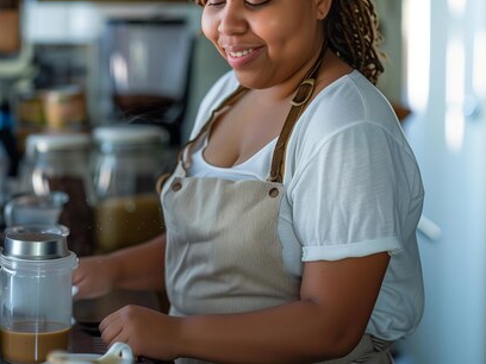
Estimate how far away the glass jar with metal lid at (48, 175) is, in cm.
241.0
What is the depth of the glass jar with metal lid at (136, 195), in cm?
244.3
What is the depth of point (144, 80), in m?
2.998
